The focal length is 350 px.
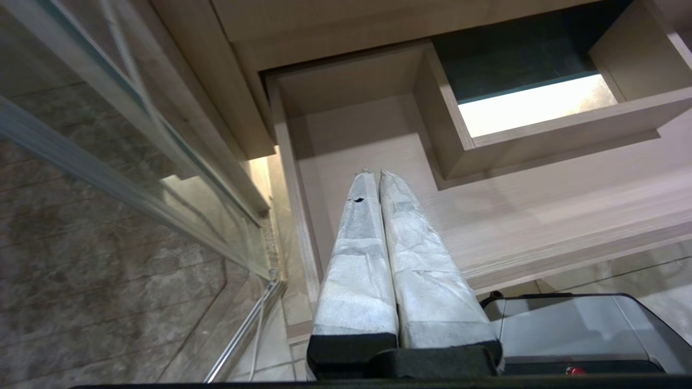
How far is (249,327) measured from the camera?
736 mm

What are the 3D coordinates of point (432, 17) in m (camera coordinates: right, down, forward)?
(0.117, -0.257, 0.474)

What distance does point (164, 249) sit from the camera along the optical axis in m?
0.808

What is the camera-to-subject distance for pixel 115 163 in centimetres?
27.7

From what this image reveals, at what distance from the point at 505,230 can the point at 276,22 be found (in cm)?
46.8

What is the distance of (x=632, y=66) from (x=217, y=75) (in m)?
0.713

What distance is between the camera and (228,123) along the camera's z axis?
1.860 ft

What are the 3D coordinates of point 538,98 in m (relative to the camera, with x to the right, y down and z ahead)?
(0.390, -0.216, 0.705)

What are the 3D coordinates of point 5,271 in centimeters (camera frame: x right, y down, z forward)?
(-78.7, 15.4, 79.4)

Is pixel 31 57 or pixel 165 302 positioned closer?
pixel 31 57

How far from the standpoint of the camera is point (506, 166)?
61.4cm

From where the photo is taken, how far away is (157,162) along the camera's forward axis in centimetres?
35.2

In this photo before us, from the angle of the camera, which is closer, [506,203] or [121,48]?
[121,48]

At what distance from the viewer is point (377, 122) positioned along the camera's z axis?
2.125 feet

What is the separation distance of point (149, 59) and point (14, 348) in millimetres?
767

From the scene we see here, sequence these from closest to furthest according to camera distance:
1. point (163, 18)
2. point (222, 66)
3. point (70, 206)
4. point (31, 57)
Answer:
1. point (31, 57)
2. point (163, 18)
3. point (222, 66)
4. point (70, 206)

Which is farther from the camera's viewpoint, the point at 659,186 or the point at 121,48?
the point at 659,186

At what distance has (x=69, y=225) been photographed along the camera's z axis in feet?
2.734

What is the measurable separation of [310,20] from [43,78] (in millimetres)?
287

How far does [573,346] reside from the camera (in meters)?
0.528

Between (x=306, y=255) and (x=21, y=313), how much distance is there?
75.2 cm

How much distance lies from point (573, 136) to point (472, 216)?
20.7 cm

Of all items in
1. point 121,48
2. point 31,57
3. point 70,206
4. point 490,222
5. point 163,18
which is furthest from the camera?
point 70,206
